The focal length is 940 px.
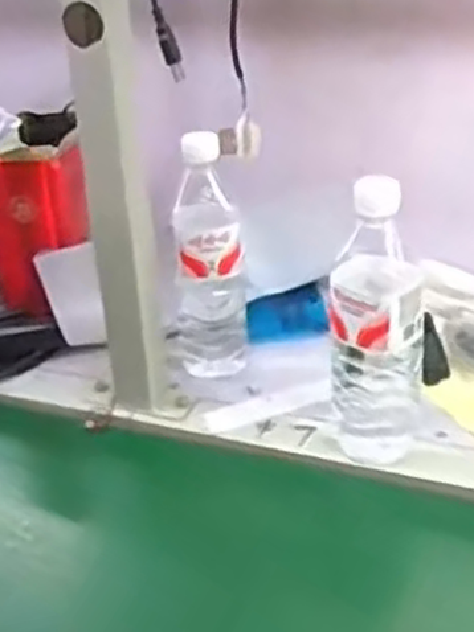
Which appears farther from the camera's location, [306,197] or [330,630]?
[306,197]

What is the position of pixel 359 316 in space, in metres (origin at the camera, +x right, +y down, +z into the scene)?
(0.088, 0.000, 0.689)

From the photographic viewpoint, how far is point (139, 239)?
0.768 meters

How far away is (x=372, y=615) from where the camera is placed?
0.847 meters

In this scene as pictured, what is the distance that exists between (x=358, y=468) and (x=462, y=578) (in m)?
0.156

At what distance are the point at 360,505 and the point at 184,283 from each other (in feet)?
0.833

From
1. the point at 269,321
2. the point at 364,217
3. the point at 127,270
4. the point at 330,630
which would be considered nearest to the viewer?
the point at 364,217

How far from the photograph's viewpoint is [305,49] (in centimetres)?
89.5

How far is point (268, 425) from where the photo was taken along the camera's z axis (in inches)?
31.98

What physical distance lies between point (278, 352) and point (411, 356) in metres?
0.200

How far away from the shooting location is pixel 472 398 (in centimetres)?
83.0

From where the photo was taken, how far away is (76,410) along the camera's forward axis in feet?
2.787

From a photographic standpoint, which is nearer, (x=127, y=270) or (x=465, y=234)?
(x=127, y=270)

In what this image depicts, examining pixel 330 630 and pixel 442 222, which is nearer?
pixel 330 630

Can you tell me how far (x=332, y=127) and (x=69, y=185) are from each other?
0.267 m

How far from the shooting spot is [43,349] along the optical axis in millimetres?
929

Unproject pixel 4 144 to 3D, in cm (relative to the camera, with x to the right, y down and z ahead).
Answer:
(-21.8, -16.1, 87.2)

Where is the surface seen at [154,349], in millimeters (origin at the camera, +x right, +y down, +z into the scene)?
(-73, 29, 828)

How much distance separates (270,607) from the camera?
867mm

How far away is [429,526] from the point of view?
2.767 ft

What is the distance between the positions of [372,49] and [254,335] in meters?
0.299

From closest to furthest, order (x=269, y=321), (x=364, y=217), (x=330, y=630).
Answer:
1. (x=364, y=217)
2. (x=330, y=630)
3. (x=269, y=321)

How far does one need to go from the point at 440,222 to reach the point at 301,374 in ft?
0.756
